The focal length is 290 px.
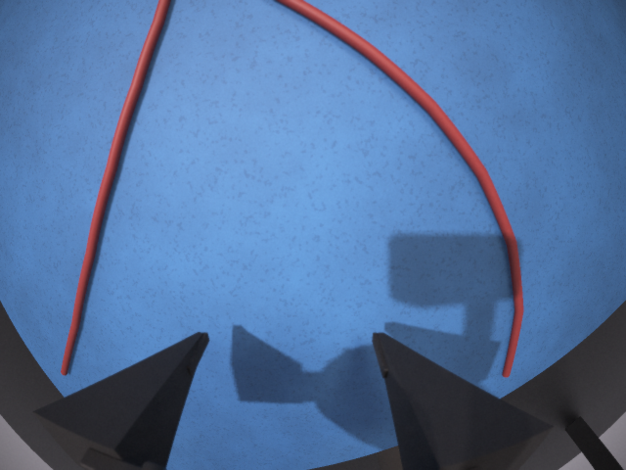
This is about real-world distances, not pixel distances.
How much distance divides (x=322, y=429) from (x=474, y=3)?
9.76 inches

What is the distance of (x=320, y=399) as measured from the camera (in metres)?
0.141

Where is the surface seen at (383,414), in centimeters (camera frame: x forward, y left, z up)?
(14.7, -4.3, -10.9)

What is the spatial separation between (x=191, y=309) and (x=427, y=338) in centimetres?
11.8

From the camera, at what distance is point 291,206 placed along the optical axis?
0.112 meters

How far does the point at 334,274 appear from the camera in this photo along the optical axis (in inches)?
4.75

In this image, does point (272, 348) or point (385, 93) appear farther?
point (272, 348)

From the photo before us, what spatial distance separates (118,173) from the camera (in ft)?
0.349

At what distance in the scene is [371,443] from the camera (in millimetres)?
155

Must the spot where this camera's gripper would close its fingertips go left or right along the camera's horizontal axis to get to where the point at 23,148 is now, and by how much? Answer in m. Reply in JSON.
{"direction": "left", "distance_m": 0.158}

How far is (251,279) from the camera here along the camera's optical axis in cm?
12.0

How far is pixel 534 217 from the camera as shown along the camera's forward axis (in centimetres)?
11.6

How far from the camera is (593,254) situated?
0.123 m

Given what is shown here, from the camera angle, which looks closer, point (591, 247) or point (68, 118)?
point (68, 118)

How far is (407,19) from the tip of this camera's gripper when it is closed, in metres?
0.141

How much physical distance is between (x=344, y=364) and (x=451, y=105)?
13.1 centimetres

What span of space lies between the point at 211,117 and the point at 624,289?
0.320m

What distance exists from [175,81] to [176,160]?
3.4 centimetres

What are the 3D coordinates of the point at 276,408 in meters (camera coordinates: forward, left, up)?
(0.143, 0.021, -0.100)

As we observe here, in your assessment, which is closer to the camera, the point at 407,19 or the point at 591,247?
the point at 407,19

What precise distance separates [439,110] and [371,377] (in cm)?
13.2

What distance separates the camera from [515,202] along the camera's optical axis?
113 mm

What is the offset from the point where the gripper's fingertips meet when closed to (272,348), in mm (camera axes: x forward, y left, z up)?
(25, 10, -15)

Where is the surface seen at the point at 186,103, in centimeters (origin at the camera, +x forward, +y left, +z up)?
(10.0, 5.2, 5.4)
